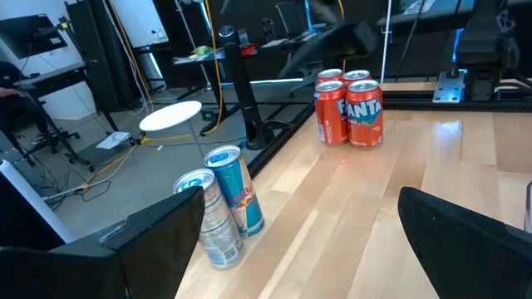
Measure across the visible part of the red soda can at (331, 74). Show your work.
Physical size ≈ 5.5 cm
Edge pixels: (316, 78), (342, 73)
Size in the image = sqrt((342 - 316)^2 + (78 - 73)^2) = 26 px
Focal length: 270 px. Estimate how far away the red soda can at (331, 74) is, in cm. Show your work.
Distance from the camera = focal length * physical size / size in the image = 270 * 5.5 / 26 = 57.1 cm
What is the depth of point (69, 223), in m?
2.311
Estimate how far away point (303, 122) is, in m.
0.696
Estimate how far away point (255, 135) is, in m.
2.709
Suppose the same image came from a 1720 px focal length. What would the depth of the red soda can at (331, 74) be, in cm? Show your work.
Distance from the camera = focal length * physical size / size in the image = 1720 * 5.5 / 26 = 363.8 cm
